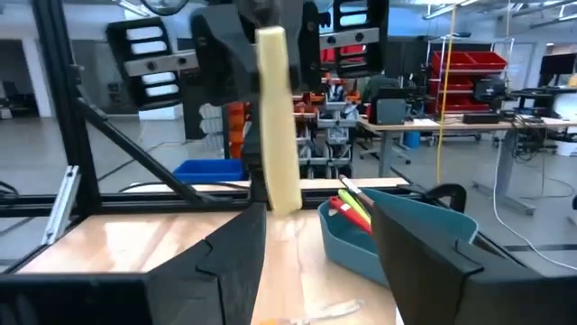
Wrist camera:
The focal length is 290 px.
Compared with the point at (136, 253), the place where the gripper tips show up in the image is higher.
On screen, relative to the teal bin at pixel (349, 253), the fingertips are higher.
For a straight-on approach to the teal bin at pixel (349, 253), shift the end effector 7.1 centimeters to the right and 20.4 centimeters down.
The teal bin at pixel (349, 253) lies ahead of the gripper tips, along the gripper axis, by 24.1 centimeters.
